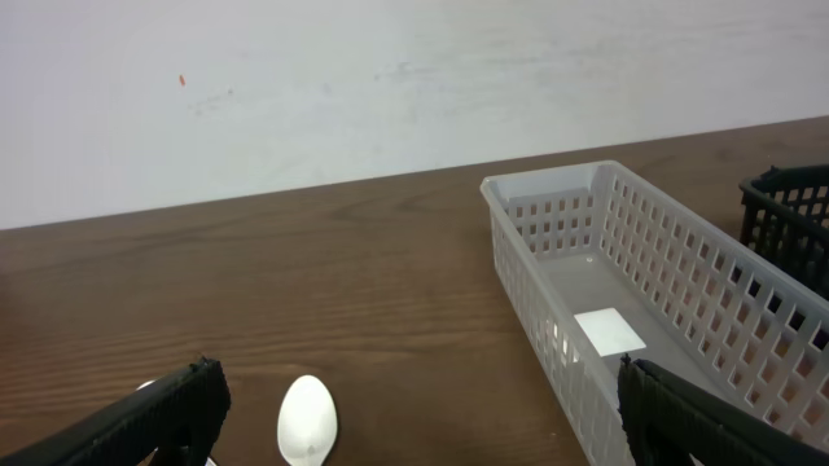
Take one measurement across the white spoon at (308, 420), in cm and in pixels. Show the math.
Real size: about 3.9 cm
Endpoints: (279, 420), (336, 420)
Size in pixels = 336 - 279 = 57 px
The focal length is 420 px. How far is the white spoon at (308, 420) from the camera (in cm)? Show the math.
Distance = focal length * real size / size in pixels = 420 * 3.9 / 57 = 28.7 cm
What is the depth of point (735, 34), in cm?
57.1
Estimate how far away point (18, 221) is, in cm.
58.3
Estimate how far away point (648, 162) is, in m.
0.58
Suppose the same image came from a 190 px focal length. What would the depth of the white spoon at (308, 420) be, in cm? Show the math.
Distance = focal length * real size / size in pixels = 190 * 3.9 / 57 = 13.0 cm
